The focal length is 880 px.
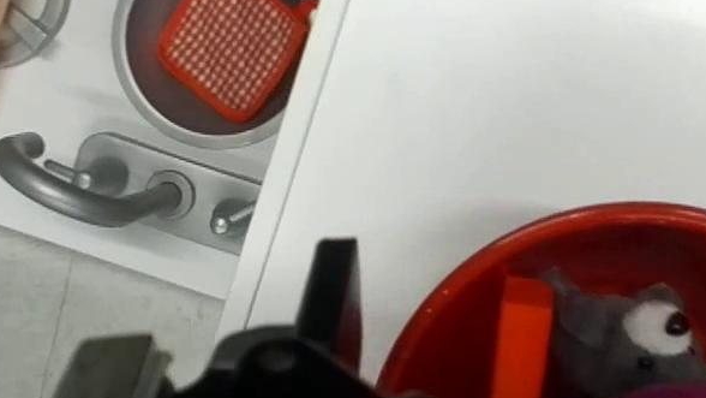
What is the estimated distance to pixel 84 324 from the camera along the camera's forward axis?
4.056ft

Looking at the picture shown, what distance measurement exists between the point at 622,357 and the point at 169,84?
21.23 inches

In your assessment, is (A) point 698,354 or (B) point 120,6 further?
(B) point 120,6

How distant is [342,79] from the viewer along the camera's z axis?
302 millimetres

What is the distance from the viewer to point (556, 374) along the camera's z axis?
272 millimetres

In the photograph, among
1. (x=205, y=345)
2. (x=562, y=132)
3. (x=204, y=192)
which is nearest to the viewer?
(x=562, y=132)

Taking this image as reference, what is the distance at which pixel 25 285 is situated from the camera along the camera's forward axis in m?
1.242

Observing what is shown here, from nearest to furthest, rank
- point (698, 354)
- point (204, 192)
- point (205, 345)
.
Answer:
point (698, 354), point (204, 192), point (205, 345)

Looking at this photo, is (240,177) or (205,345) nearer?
(240,177)

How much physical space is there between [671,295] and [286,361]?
0.186 meters

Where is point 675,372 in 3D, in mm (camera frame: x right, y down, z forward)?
(92, 49, 244)

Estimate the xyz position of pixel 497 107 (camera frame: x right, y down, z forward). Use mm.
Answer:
(50, -31, 297)

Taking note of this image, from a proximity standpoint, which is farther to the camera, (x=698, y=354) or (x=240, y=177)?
(x=240, y=177)

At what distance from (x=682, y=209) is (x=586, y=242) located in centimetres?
3.2

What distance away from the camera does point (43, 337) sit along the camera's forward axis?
124.7 cm

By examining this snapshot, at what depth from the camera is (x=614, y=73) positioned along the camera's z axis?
0.292 metres

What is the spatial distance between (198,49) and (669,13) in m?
0.495

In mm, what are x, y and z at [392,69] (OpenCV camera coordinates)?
(14, -44, 299)

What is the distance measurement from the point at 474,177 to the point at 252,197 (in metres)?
0.413

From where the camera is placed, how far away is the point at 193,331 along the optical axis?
1216mm

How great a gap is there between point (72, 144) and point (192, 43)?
0.403 feet

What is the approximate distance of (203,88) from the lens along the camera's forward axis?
0.723 metres

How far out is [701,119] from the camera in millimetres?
290
